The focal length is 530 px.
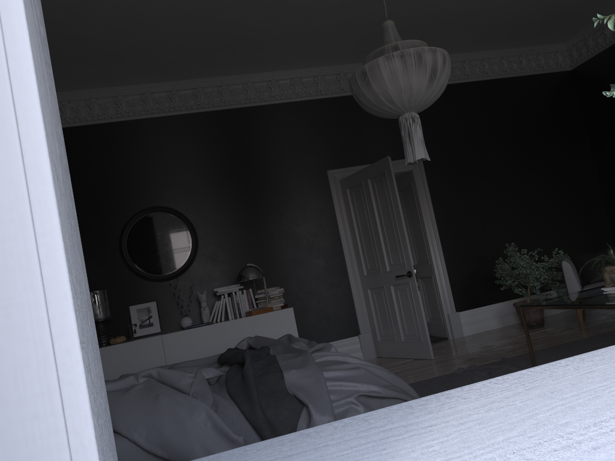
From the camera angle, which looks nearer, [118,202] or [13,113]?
[13,113]

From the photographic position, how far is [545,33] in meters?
7.54

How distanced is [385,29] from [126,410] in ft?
10.7

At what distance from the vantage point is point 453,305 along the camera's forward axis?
723 centimetres

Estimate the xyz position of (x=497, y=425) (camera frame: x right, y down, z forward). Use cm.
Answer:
(22, 21, 62)

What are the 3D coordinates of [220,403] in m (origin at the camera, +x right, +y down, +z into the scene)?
(-0.45, 0.83, 2.72)

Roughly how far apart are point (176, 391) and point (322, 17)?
4443 millimetres

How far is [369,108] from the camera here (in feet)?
13.5

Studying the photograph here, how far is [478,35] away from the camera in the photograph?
7122 mm

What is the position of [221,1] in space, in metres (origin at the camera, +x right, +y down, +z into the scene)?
(-0.82, -2.28, 5.07)

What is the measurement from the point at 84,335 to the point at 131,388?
2.60 m

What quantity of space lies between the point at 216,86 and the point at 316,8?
1.83 metres

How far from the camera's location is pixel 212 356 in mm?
4079

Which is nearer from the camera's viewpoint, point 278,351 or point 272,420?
point 272,420

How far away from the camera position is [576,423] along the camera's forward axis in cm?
57

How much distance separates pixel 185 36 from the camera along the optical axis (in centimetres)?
560

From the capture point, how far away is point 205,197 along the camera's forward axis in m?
6.66

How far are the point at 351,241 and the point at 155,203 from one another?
253 cm

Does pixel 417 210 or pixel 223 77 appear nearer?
pixel 223 77

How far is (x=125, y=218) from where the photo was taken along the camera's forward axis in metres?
6.41

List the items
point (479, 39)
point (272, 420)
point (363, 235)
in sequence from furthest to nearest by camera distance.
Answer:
1. point (479, 39)
2. point (363, 235)
3. point (272, 420)

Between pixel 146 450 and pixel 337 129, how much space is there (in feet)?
17.7

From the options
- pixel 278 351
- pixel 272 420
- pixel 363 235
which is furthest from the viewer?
pixel 363 235
